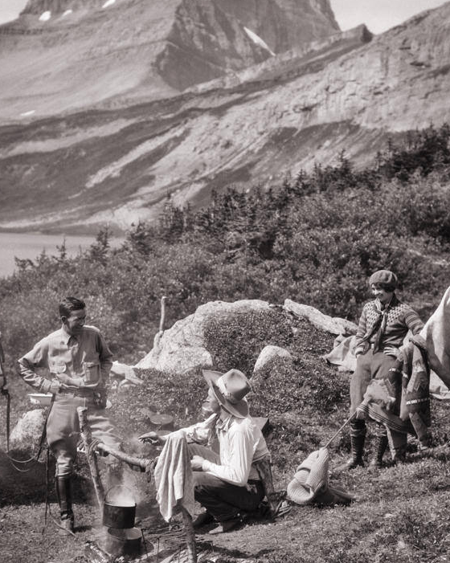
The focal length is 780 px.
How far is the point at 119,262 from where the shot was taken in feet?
87.8

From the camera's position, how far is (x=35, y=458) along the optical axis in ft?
33.3

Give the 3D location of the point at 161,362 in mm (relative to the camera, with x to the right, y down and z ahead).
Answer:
(-1377, 1749, 16802)

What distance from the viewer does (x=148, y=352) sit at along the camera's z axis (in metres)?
19.2

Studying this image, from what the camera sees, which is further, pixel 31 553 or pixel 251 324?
pixel 251 324

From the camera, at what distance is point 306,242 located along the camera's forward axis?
918 inches

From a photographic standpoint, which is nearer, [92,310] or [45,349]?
[45,349]

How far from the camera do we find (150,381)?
14.8 meters

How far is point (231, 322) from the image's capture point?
56.7 feet

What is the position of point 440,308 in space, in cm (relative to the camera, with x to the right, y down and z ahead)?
(246, 31, 896)

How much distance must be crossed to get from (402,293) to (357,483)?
13818 mm

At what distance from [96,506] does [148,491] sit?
0.69 m

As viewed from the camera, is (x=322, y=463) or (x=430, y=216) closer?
(x=322, y=463)

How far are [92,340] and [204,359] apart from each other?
6.82 m

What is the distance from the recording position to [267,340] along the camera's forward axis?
663 inches

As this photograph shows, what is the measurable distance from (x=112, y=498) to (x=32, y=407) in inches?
319

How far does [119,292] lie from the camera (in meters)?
22.0

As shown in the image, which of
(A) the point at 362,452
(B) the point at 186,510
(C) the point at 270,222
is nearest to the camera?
(B) the point at 186,510

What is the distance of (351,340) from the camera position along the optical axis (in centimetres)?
1077

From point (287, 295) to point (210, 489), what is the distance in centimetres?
1297

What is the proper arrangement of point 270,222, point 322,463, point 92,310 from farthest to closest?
point 270,222 → point 92,310 → point 322,463

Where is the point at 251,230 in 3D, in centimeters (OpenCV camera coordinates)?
(87, -168, 2607)

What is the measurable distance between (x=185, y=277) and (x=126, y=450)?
11.2m
